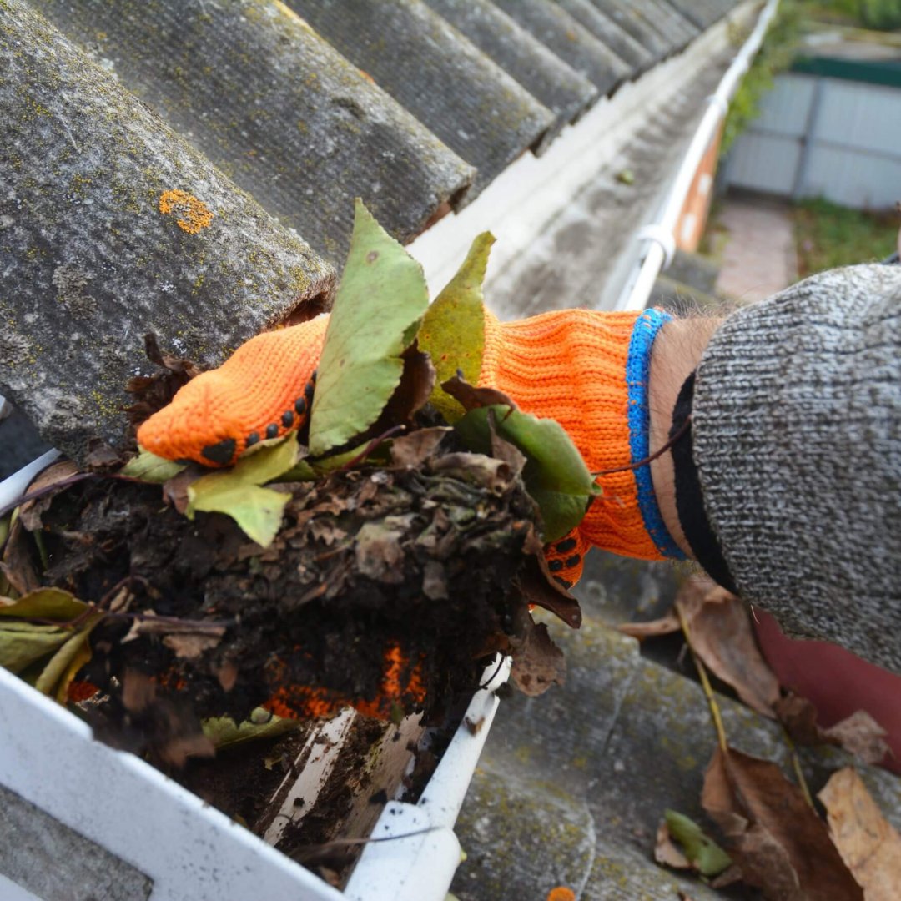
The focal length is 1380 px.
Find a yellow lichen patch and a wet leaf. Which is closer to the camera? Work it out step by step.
Yellow lichen patch: pixel (186, 210), depth ≈ 50.3 cm
Wet leaf: pixel (366, 334), depth ≈ 44.9 cm
Comparison: 44.9 < 50.3
Answer: wet leaf
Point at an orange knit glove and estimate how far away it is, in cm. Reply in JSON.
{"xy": [511, 364], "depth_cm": 50.4}
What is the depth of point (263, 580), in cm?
42.2
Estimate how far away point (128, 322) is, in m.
0.48
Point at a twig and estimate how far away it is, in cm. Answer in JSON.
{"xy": [705, 683], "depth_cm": 76.5}
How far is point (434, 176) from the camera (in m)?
0.62
